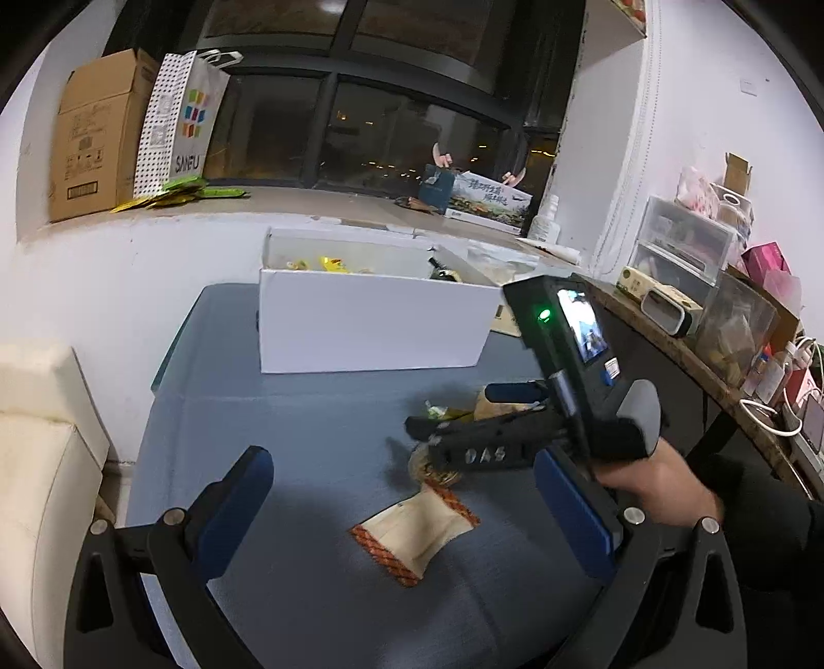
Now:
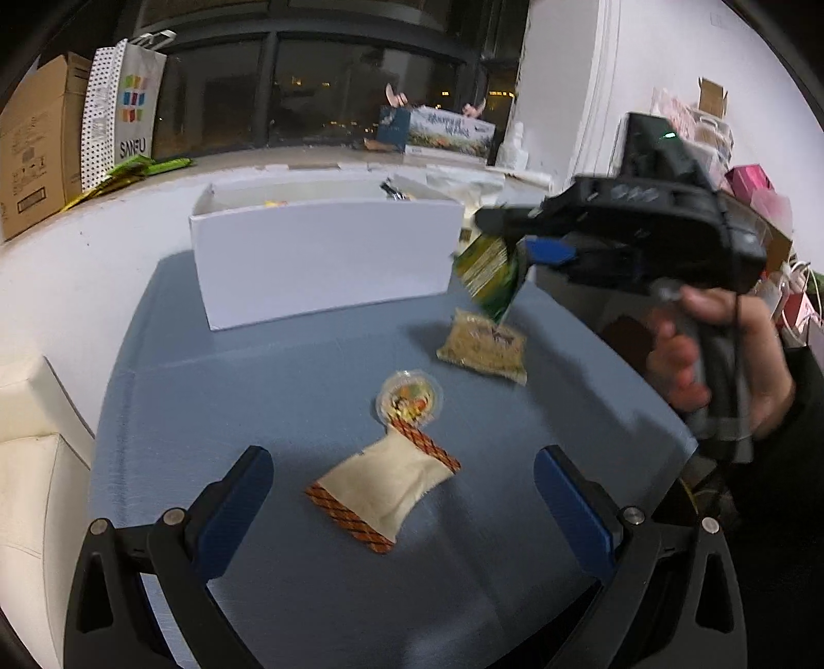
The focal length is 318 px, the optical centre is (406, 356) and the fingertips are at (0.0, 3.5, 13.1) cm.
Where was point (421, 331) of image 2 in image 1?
[451, 401]
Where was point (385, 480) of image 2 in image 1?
[419, 529]
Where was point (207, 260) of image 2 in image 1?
[272, 312]
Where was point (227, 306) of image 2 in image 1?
[283, 354]
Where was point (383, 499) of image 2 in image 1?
[415, 544]
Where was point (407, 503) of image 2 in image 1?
[434, 548]
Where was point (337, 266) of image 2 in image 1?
[385, 335]
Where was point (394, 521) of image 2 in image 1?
[423, 562]
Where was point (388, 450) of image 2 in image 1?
[422, 504]
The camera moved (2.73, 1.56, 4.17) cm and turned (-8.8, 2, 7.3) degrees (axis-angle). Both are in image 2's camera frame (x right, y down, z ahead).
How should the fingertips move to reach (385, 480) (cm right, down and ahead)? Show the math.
Match in image 1: (419, 529)
Lens distortion: too large to triangulate
Depth ≈ 17.7 cm
Right of the camera ≈ -1.2 cm
Down from the camera ≈ 7.4 cm
From the fingertips = (right, down, depth) - fingertips = (-1.2, 7.4, 17.7) - (0.0, 3.5, 13.1) = (-1.2, 3.9, 4.6) cm
Would the fingertips close on that exact spot? no
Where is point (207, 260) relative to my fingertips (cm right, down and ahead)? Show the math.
Match in image 1: (272, 312)
Lens distortion: too large to triangulate
Depth ≈ 22.8 cm
Right of the camera ≈ -17.3 cm
Down from the camera ≈ -8.3 cm
From the fingertips = (right, down, depth) - fingertips = (-17.3, -8.3, 22.8) - (0.0, 3.5, 13.1) = (-17.3, -11.8, 9.7) cm
Would the fingertips close on that exact spot? no
